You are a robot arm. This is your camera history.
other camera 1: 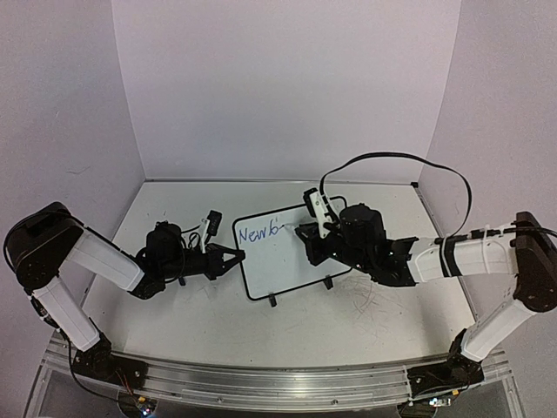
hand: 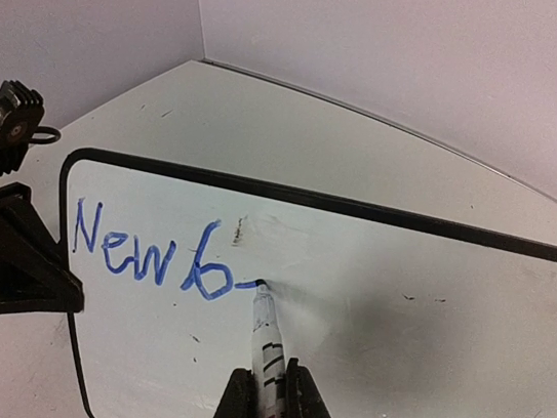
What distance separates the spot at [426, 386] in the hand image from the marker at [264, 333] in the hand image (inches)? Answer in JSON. {"value_in": 3.5}
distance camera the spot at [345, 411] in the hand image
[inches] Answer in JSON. {"value_in": 5.9}
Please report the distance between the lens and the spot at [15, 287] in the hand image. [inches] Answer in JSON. {"value_in": 6.9}
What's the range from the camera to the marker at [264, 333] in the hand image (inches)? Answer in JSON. {"value_in": 4.3}
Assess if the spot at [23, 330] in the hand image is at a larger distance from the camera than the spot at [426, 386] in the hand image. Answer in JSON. {"value": true}
